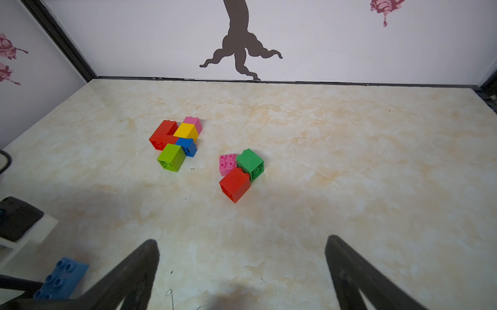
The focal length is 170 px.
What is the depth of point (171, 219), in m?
0.287
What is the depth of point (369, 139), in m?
0.342
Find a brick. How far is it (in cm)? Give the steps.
Position in the image: (63, 279)
Endpoints: (50, 274), (73, 291)
Size in pixels = √((73 - 50)² + (291 - 274)²) = 29 px
True size ≈ 3.7 cm
Distance = focal length · true size / size in pixels = 170 · 3.7 / 29 = 21.7 cm
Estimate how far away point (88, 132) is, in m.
0.454
